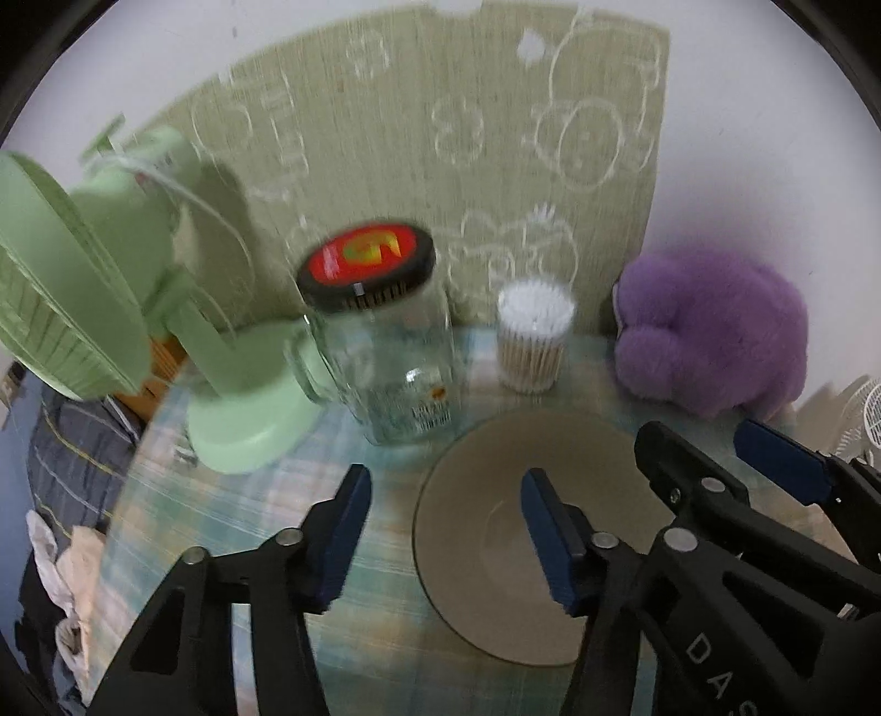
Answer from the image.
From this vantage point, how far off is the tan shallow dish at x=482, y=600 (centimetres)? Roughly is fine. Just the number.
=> 13
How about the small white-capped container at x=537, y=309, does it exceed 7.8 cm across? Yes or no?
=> No.
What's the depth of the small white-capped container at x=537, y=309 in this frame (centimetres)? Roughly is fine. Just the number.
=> 21
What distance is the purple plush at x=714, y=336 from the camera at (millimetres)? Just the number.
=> 186
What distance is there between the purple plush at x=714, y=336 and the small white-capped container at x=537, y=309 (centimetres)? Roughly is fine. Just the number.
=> 14
